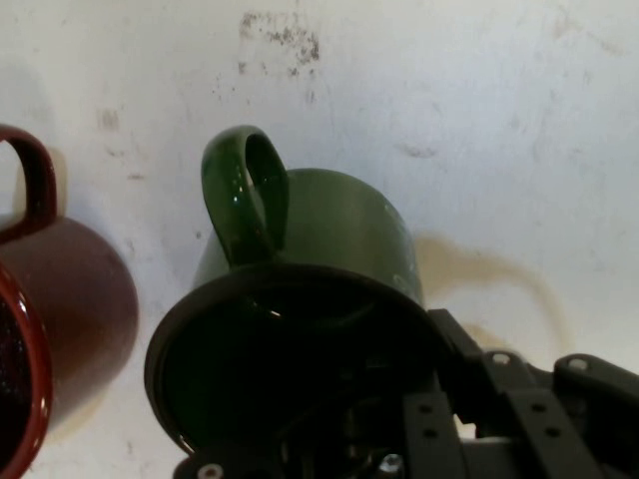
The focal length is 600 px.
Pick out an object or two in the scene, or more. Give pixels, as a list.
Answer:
- green mug [301, 330]

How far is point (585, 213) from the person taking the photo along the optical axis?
0.800 feet

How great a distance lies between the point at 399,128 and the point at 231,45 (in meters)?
0.077

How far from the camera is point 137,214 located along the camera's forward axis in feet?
0.854

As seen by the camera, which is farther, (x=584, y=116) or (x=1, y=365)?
(x=1, y=365)

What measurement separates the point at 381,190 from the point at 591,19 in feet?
0.338

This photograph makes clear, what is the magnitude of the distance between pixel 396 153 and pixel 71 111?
0.453ft

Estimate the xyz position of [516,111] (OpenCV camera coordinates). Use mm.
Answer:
(78, -51, 241)

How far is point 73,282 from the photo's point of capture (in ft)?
0.722

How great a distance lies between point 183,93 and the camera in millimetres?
253

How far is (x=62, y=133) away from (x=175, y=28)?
0.066 metres

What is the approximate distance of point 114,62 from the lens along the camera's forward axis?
0.254 m

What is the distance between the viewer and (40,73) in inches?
10.11

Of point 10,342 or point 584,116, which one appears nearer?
point 584,116

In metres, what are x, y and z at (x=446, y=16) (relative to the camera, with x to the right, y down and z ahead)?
(0.050, -0.088, 0.240)

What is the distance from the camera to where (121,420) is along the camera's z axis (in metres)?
0.272

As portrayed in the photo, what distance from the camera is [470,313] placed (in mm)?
252
